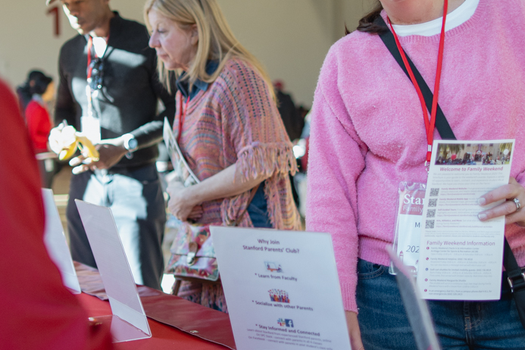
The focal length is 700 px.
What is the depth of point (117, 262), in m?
1.524
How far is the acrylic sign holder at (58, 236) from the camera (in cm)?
165.8
